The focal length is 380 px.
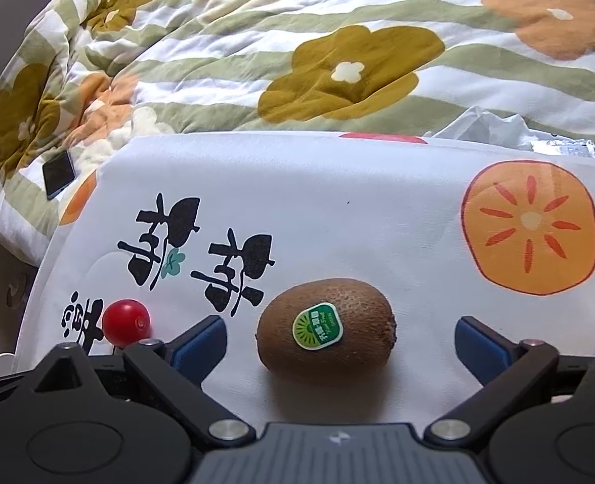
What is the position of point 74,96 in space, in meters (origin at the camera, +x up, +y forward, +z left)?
(0.337, 0.739, 0.545)

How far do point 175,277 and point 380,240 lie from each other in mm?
130

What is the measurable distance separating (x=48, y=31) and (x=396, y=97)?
850 millimetres

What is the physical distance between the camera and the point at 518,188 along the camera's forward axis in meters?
0.184

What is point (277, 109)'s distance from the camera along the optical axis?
1.831 feet

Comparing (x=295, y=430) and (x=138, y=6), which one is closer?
(x=295, y=430)

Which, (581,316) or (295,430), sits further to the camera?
(581,316)

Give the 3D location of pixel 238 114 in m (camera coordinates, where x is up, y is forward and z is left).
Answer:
(0.204, 0.580, 0.099)

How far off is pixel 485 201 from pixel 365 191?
0.069 m

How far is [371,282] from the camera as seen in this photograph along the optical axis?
0.190 meters

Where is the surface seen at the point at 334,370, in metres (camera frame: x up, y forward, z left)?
(-0.054, 0.151, -0.015)

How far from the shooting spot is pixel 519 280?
0.163m

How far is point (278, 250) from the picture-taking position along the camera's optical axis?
21.6cm

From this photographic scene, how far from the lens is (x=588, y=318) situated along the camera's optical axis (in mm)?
142

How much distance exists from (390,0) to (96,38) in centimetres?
76.8

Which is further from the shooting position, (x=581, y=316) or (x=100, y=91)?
(x=100, y=91)

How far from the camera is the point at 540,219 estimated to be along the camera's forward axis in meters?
0.172

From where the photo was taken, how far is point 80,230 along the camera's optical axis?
11.20 inches

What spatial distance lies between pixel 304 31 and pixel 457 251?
0.605 meters

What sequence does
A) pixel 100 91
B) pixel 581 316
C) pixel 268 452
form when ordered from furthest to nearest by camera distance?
pixel 100 91, pixel 581 316, pixel 268 452

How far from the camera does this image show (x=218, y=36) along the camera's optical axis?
721 millimetres

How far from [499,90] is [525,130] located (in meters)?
0.098

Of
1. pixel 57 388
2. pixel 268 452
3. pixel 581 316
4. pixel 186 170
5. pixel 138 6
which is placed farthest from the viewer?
pixel 138 6
